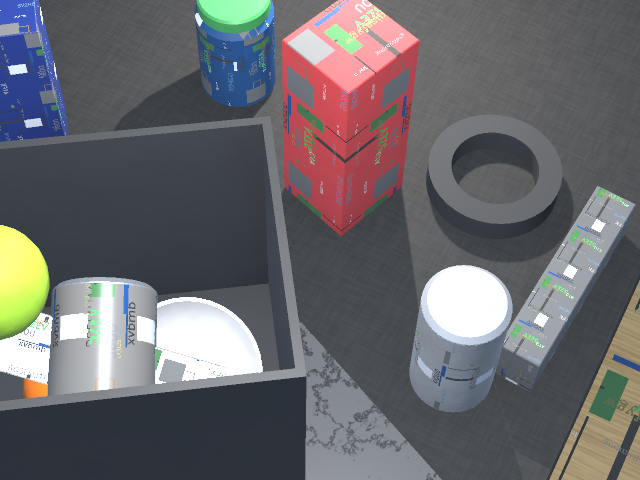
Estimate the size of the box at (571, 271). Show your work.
Physical span ≈ 18.3 cm
Edge pixels: (508, 379), (617, 195)
Apparent span = sqrt((617 - 508)^2 + (379 - 195)^2) = 214 px
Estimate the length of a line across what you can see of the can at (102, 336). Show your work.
Physical span ≈ 7.2 cm
Edge pixels: (51, 336), (156, 336)
Apparent span = 156 - 51 = 105 px
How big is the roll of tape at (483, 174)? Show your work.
Physical span ≈ 11.4 cm
Edge pixels: (428, 163), (559, 189)
Apparent span = sqrt((559 - 428)^2 + (189 - 163)^2) = 134 px
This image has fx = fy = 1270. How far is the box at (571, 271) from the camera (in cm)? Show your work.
Depth = focal length * physical span / apparent span = 1270 * 18.3 / 214 = 108.6 cm
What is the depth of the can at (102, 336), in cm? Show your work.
Depth = focal length * physical span / apparent span = 1270 * 7.2 / 105 = 87.1 cm
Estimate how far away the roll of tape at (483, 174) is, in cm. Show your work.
Depth = focal length * physical span / apparent span = 1270 * 11.4 / 134 = 108.0 cm
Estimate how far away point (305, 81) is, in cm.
95.7
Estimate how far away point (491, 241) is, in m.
1.082
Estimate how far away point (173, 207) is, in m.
0.939
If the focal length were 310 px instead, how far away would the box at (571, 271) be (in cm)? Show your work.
Depth = focal length * physical span / apparent span = 310 * 18.3 / 214 = 26.5 cm
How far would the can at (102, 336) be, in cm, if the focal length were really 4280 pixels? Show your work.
Depth = focal length * physical span / apparent span = 4280 * 7.2 / 105 = 293.5 cm
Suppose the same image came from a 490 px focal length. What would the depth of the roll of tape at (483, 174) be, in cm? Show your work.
Depth = focal length * physical span / apparent span = 490 * 11.4 / 134 = 41.7 cm
